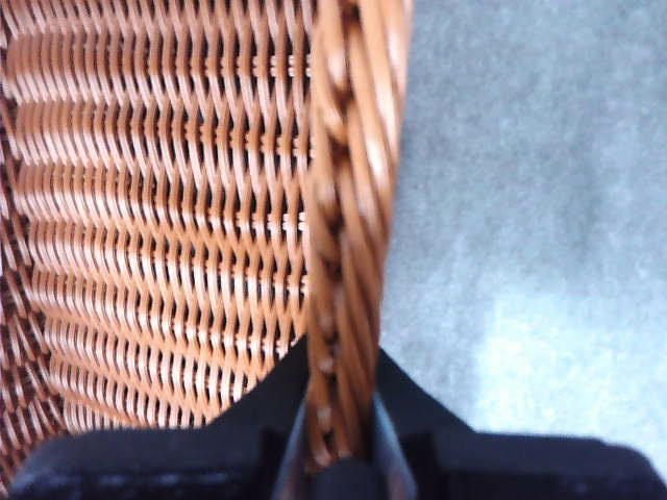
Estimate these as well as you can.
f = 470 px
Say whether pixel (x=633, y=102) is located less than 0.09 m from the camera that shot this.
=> Nope
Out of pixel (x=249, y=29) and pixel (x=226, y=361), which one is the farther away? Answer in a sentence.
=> Of the pair pixel (x=249, y=29) and pixel (x=226, y=361), the one farther out is pixel (x=226, y=361).
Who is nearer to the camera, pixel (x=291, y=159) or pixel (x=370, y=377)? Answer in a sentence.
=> In the depth comparison of pixel (x=291, y=159) and pixel (x=370, y=377), the closer one is pixel (x=370, y=377).
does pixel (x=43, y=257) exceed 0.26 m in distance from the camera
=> Nope
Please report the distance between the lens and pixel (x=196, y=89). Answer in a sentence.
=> The z-distance from the camera to pixel (x=196, y=89) is 0.142 m.
